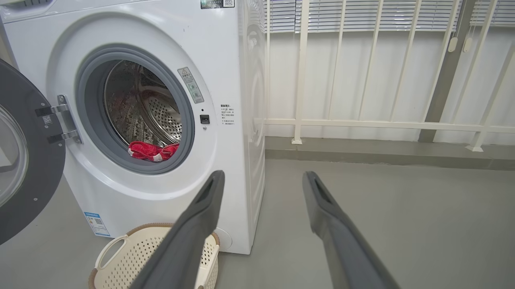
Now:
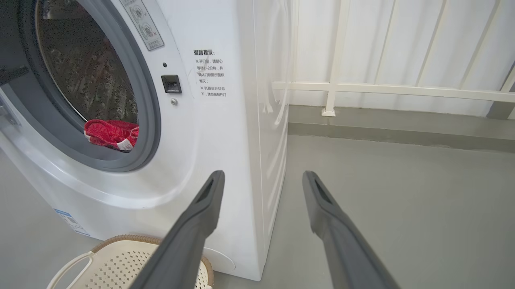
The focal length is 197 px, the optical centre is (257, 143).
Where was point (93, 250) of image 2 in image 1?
[128, 234]
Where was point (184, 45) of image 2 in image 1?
[216, 102]
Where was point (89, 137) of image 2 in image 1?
[132, 152]
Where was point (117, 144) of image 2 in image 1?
[153, 157]
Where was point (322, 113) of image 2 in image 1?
[292, 142]
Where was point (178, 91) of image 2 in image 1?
[208, 122]
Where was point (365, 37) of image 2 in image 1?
[320, 87]
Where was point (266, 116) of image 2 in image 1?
[252, 138]
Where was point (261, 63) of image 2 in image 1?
[249, 109]
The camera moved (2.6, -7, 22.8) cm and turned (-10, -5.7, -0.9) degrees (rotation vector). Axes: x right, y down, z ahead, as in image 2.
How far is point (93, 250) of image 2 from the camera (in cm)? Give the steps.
Same point in image 1: (128, 234)
Lens distortion: too large to triangulate
Estimated depth ≈ 39.6 cm
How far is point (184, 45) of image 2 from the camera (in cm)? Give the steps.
Same point in image 1: (216, 102)
Lens distortion: small
With the camera's turn undone = (216, 102) rotated by (10, 5.7, 0.9) degrees = (235, 65)
Disparity in x = 235 - 184 = 51 px
Pixels from centre = 235 - 257 = -22 px
Depth = (focal length * move right - pixels from centre * move ahead) / disparity = (197 * 2.6 - (-22) * 22.8) / 51 = (512.2 - (-501.6)) / 51 = 1013.8 / 51 = 19.9 cm
